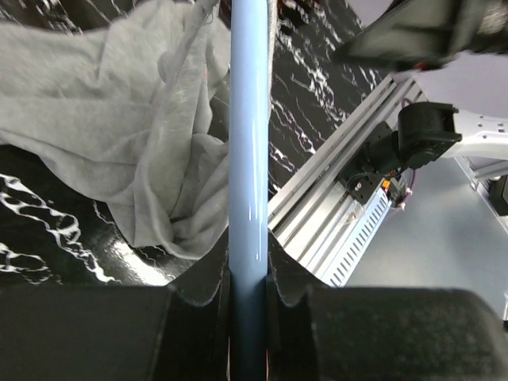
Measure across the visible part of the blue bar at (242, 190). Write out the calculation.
Real span ≈ 1.1 cm
Edges: (229, 190), (267, 190)
Span in the image = 267 - 229 = 38 px
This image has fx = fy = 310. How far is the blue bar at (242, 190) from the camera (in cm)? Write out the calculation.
Distance from the camera = focal length · real span / span in the image = 310 · 1.1 / 38 = 9.0 cm
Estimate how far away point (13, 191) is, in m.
0.295
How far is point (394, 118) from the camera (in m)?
0.654
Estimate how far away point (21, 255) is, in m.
0.284
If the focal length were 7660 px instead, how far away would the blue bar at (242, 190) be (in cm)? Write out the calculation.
Distance from the camera = focal length · real span / span in the image = 7660 · 1.1 / 38 = 221.7 cm
